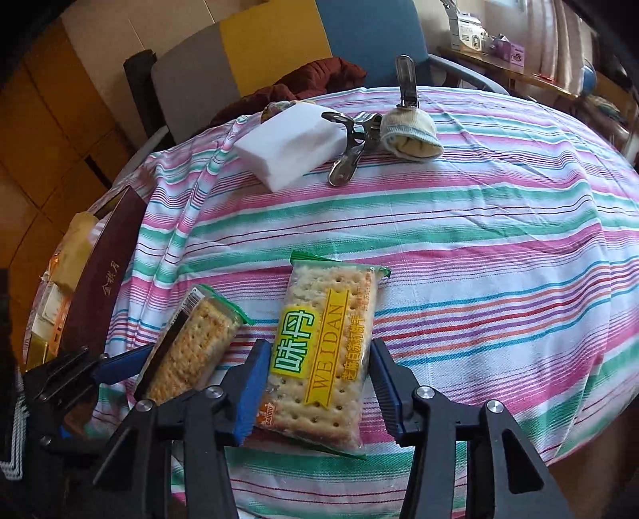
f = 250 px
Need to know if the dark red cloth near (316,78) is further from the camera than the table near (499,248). yes
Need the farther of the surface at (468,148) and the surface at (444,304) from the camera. the surface at (468,148)
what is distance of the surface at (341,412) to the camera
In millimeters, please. 96mm
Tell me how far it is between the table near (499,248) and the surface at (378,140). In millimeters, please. 151mm
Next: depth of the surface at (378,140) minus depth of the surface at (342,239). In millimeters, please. 38mm
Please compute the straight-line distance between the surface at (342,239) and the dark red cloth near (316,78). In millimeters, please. 615mm
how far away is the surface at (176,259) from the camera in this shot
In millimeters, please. 204mm
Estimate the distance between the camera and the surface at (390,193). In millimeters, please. 187mm
